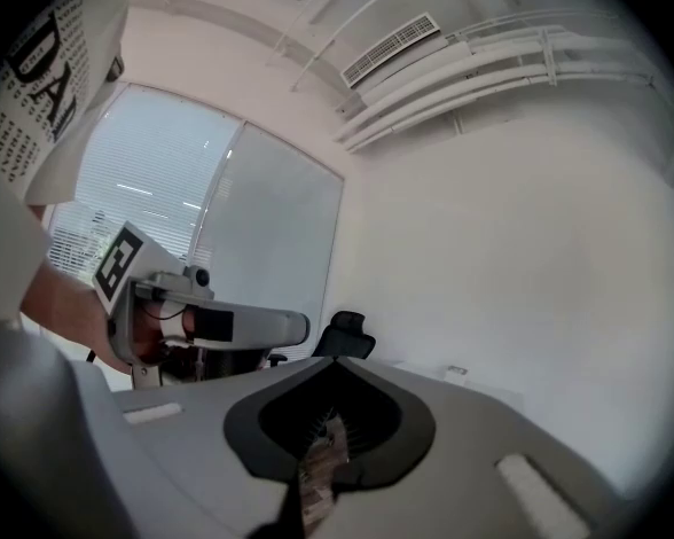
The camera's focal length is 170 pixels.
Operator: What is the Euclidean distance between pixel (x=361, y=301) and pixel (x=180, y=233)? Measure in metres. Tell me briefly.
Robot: The 3D distance between pixel (x=361, y=301) and pixel (x=180, y=233) comes to 1.68 m.
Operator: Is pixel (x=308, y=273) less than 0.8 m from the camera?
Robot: no
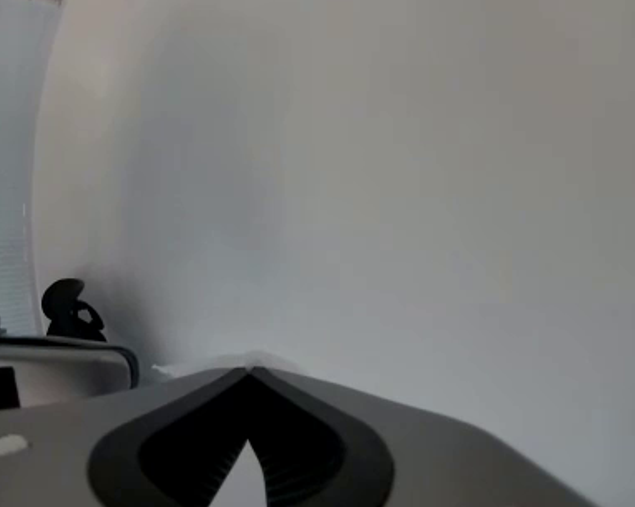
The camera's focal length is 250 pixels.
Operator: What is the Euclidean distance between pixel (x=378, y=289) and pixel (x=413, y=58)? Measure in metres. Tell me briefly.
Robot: The 3D distance between pixel (x=378, y=289) and pixel (x=413, y=58) comes to 0.35 m.
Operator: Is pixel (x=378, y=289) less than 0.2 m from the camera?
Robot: no
